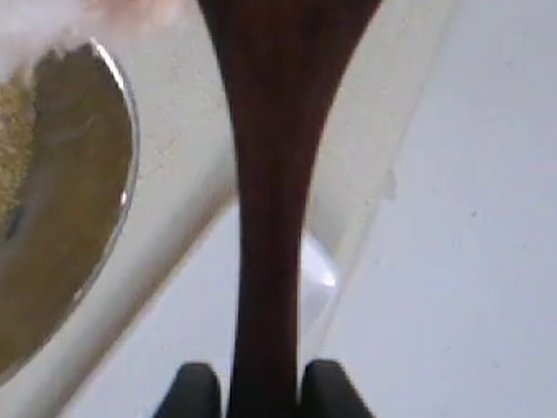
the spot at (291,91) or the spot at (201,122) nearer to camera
The spot at (291,91).
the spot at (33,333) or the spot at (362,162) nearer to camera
The spot at (33,333).
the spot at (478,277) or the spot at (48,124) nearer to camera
The spot at (48,124).
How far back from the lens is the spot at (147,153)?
0.343 m.
